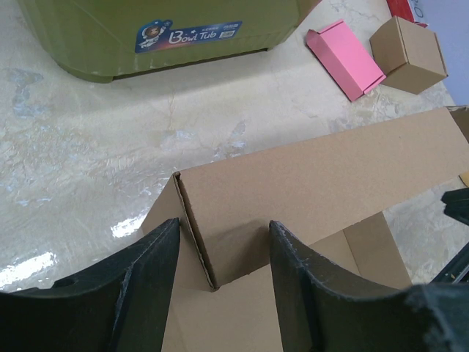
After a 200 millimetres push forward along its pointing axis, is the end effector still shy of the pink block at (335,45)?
Yes

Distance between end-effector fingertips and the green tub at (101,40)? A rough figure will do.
I estimate 208 millimetres.

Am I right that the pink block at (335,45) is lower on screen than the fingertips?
No.

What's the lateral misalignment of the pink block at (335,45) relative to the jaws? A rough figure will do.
Just about 171 millimetres to the right.

